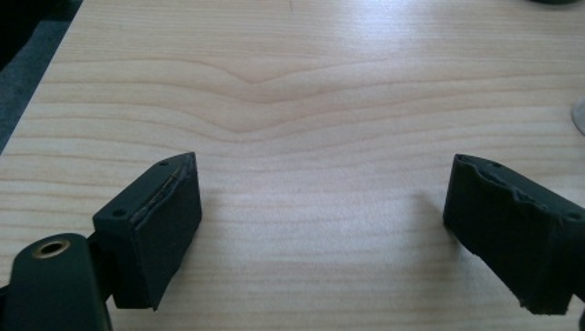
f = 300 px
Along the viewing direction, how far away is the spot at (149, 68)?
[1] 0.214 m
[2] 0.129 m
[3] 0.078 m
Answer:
2
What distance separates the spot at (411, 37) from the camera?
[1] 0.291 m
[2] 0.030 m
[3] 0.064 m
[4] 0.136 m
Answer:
4
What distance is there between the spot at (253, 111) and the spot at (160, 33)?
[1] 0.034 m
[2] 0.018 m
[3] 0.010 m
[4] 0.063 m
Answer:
4
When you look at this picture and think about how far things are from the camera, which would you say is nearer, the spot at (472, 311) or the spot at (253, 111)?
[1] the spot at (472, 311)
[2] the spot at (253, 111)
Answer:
1
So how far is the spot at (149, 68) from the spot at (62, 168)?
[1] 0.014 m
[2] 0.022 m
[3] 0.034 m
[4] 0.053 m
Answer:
4
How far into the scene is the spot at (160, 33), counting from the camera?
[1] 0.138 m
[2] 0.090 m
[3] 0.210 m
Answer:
1
